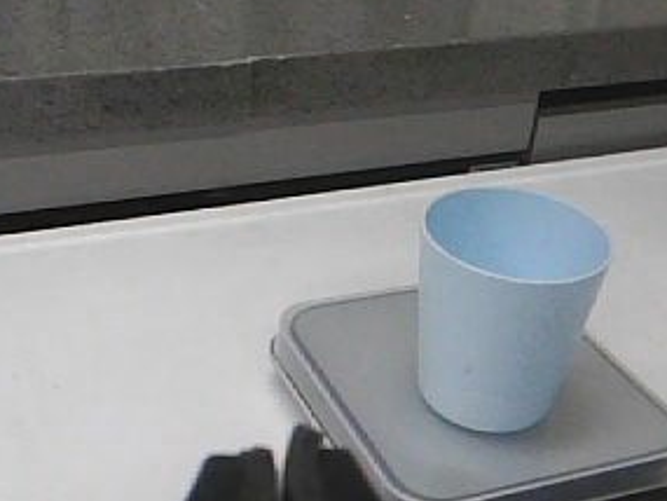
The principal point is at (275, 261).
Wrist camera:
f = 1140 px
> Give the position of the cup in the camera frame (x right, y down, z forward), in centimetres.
(10.1, -0.2, 49.4)
